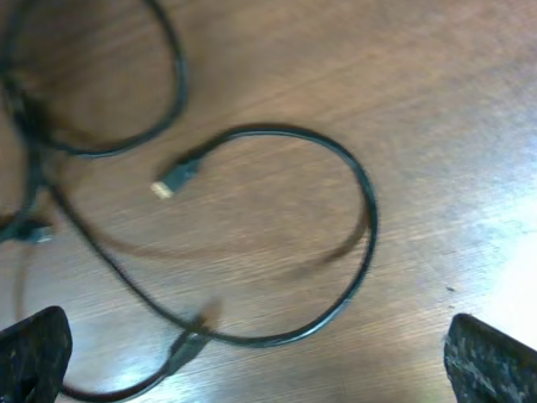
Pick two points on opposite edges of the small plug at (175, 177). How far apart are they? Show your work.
Physical size ≈ 3.4 cm
Edges: (157, 194), (195, 160)
Apparent size = √((195 - 157)² + (194 - 160)²) = 51 px
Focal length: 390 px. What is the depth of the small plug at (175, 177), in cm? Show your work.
Distance from the camera = focal length · physical size / apparent size = 390 · 3.4 / 51 = 26.0 cm
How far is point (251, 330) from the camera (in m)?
0.268
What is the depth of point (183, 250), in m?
0.270
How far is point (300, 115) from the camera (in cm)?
23.7
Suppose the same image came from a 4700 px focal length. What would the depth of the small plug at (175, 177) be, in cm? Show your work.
Distance from the camera = focal length · physical size / apparent size = 4700 · 3.4 / 51 = 313.3 cm
